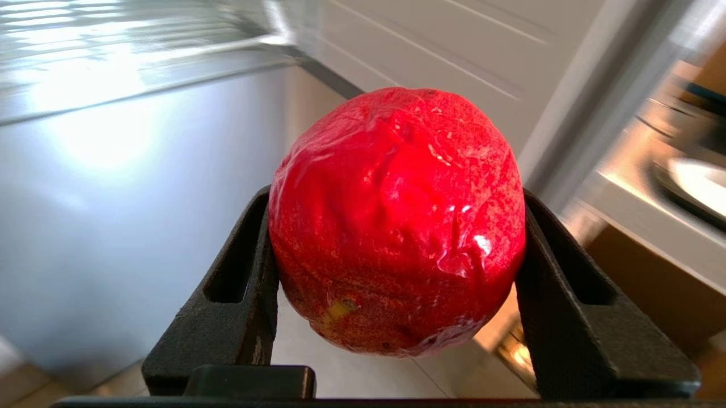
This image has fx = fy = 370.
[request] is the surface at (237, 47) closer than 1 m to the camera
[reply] yes
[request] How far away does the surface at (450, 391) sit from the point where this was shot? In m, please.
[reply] 0.994
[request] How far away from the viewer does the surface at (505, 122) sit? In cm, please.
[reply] 38.7
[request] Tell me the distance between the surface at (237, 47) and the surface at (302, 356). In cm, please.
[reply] 80.5
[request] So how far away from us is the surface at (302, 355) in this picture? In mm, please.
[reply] 1007
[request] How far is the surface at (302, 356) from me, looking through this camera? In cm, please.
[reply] 100.3
